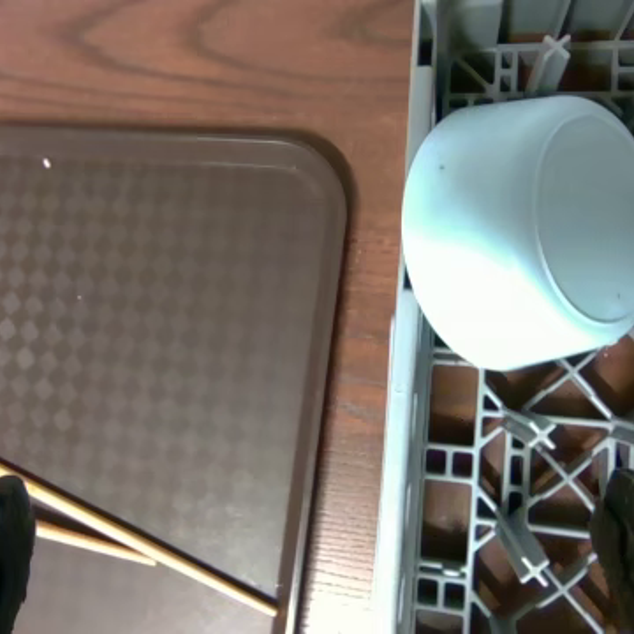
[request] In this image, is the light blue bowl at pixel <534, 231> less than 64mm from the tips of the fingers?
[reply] no
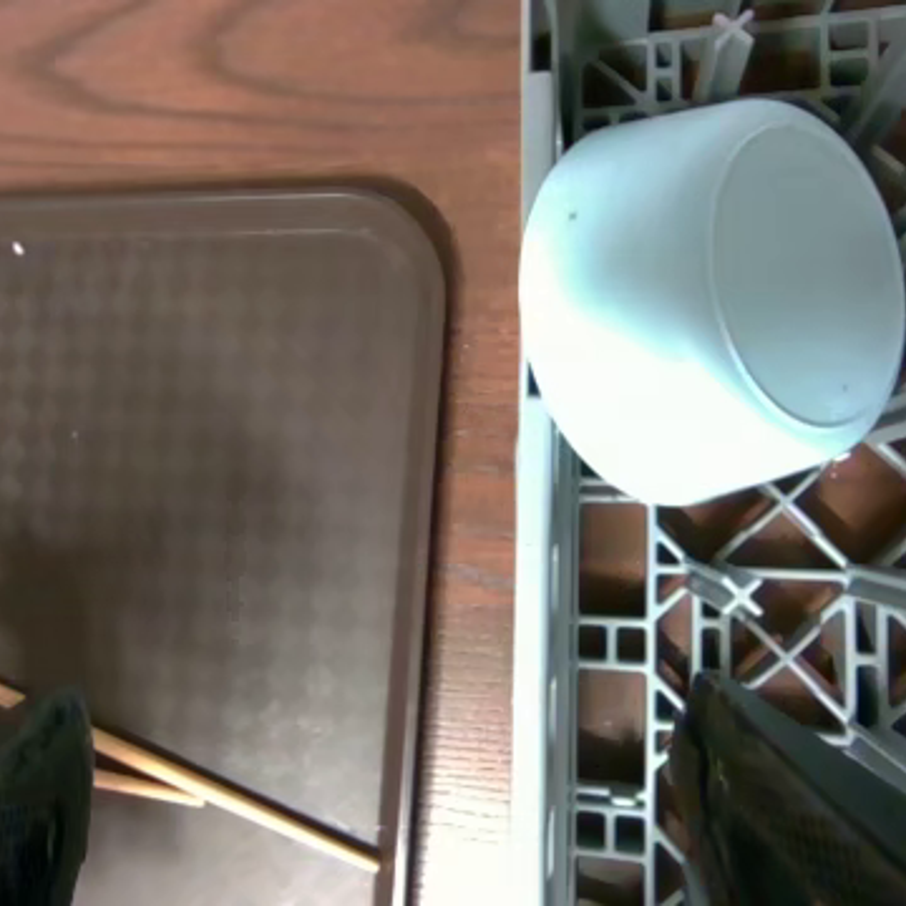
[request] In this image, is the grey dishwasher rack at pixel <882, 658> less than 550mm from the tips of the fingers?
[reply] yes
